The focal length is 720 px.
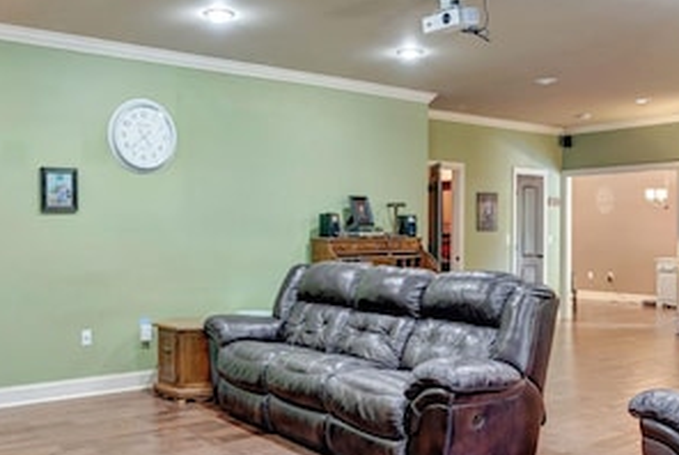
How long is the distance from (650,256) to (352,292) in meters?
9.08

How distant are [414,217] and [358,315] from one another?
2821 millimetres

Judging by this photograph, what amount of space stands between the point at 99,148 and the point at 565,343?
555cm

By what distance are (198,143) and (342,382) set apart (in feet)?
9.16

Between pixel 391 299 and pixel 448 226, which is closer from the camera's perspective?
pixel 391 299

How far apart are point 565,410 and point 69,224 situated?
3.83 metres

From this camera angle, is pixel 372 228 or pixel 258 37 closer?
pixel 258 37

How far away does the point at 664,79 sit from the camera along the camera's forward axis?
7.11 m

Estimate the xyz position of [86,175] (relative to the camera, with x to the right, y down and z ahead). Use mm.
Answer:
(-1911, -387, 5243)

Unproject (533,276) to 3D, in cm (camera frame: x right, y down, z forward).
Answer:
(260, 67, 1015)

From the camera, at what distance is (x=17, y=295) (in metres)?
4.92

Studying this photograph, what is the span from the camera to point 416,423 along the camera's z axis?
3.45m

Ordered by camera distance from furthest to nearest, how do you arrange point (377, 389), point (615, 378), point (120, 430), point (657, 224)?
1. point (657, 224)
2. point (615, 378)
3. point (120, 430)
4. point (377, 389)

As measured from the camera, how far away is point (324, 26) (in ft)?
16.5

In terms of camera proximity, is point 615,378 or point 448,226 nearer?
point 615,378

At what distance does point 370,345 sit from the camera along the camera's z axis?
4.52m

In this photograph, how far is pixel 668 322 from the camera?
33.4 ft

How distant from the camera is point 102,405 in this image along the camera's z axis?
4980 mm

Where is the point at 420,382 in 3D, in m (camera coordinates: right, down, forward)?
(0.37, 0.73, 3.44)

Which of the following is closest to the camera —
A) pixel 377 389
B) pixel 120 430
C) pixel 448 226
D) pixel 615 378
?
pixel 377 389

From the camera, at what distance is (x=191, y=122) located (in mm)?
5822

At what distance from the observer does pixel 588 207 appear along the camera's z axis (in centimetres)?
1329

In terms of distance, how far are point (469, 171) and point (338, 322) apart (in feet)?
16.0
